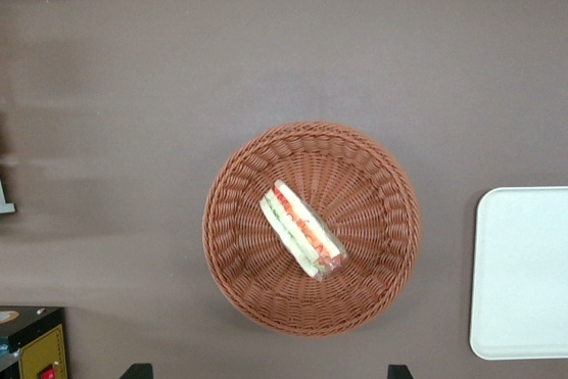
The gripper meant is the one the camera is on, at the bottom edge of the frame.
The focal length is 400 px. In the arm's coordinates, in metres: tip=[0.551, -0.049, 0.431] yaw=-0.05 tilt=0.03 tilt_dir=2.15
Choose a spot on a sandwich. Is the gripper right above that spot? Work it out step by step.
Sandwich: at (300, 229)
Going straight down, the gripper lands at: (295, 247)
Gap right in the image ~ 0.007 m
Gap up in the image ~ 0.021 m
Image right, in the arm's axes = (cos(yaw), sin(yaw)) = (cos(-0.05), sin(-0.05)) = (0.999, -0.050)
Image up, in the arm's axes = (-sin(yaw), cos(yaw)) = (0.050, 0.999)
Move = gap right * image right + gap up * image up = 0.007 * (0.999, -0.050) + 0.021 * (0.050, 0.999) = (0.008, 0.021) m
Goal = tip + move = (0.551, -0.049) + (0.008, 0.021) = (0.559, -0.028) m
Length of the move = sqrt(0.008**2 + 0.021**2) = 0.022 m
Lined up (within 0.02 m)? 0.022 >= 0.02, so no
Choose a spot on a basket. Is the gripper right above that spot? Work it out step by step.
Basket: at (239, 258)
Going straight down, the gripper lands at: (295, 247)
Gap right in the image ~ -0.086 m
Gap up in the image ~ -0.031 m
Image right, in the arm's axes = (cos(yaw), sin(yaw)) = (cos(-0.05), sin(-0.05)) = (0.999, -0.050)
Image up, in the arm's axes = (-sin(yaw), cos(yaw)) = (0.050, 0.999)
Move = gap right * image right + gap up * image up = -0.086 * (0.999, -0.050) + (-0.031) * (0.050, 0.999) = (-0.087, -0.027) m
Goal = tip + move = (0.551, -0.049) + (-0.087, -0.027) = (0.464, -0.076) m
Length of the move = sqrt((-0.087)**2 + (-0.027)**2) = 0.091 m
Lined up (within 0.02 m)? 0.091 >= 0.02, so no
